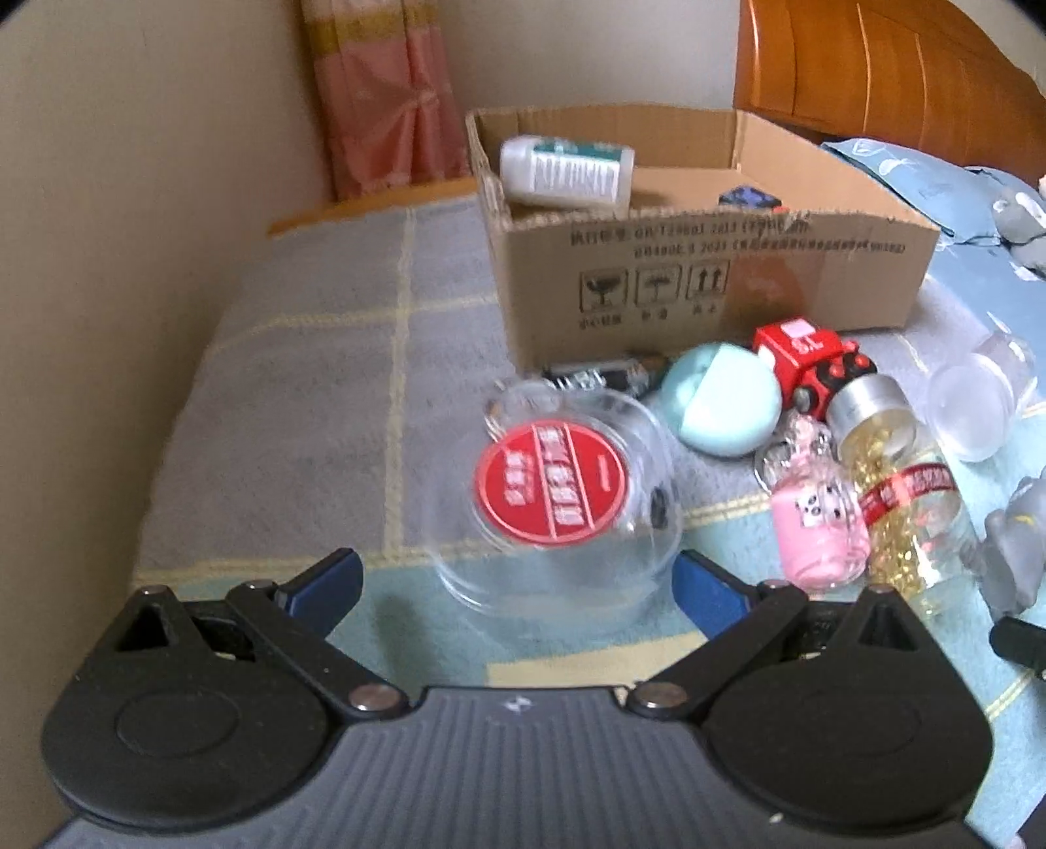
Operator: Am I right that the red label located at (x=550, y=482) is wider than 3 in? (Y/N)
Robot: N
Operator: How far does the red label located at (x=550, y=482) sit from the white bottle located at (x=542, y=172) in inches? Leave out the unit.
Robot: 9
